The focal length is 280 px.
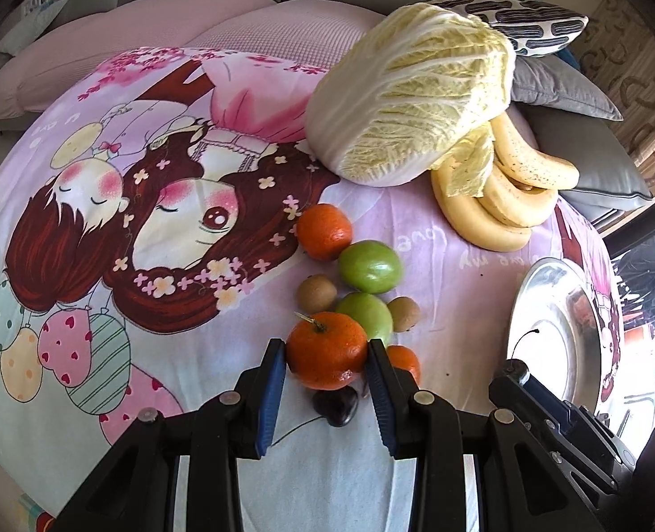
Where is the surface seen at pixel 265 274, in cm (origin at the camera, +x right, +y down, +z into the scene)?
(-4.3, 0.5, 18.5)

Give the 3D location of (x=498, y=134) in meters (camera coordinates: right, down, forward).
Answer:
(0.137, -0.107, 0.170)

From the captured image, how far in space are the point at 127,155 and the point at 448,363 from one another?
1.071 feet

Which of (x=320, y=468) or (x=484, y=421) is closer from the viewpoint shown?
(x=484, y=421)

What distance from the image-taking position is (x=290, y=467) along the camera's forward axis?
0.14 metres

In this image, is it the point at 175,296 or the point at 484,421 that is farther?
the point at 175,296

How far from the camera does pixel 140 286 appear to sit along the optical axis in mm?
160

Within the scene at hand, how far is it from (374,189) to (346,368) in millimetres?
175

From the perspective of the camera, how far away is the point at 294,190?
0.705ft

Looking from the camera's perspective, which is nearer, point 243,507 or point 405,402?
point 405,402

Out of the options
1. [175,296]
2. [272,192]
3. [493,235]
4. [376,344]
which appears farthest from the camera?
[493,235]

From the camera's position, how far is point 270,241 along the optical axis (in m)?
0.20

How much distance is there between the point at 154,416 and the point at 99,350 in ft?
0.42

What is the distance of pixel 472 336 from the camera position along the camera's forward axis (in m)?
0.20

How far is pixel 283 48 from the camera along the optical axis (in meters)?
0.33

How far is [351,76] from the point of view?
14.1cm

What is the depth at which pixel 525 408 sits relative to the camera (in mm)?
106

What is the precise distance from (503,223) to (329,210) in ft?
0.59

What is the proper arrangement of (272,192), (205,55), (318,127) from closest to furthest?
(318,127) → (272,192) → (205,55)

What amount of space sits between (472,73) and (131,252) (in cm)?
25.1

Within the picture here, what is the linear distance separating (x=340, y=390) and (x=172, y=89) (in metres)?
0.35

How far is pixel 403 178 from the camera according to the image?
7.96 inches

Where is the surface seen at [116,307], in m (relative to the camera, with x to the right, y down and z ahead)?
(-0.149, 0.028, 0.151)
